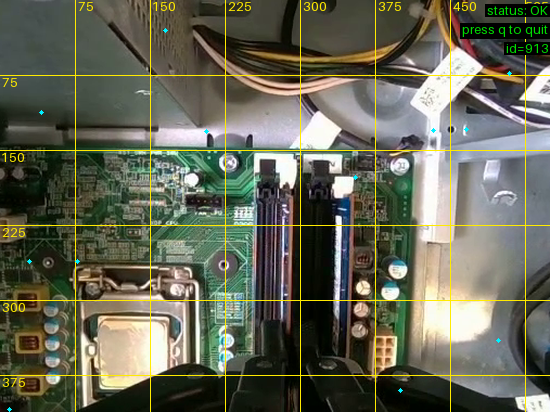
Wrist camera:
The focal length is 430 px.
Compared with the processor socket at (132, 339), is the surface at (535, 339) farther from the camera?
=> yes
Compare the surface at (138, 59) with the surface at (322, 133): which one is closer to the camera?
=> The surface at (138, 59) is closest.
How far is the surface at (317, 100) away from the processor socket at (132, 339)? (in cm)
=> ~13.0 cm
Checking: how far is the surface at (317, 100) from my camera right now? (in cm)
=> 18.9 cm.
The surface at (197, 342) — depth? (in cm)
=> Its depth is about 18.0 cm.
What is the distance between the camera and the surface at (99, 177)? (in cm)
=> About 17.7 cm from the camera.
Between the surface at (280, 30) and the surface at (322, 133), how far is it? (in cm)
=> That's roughly 4.8 cm.
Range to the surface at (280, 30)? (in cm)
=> Approximately 18.7 cm.
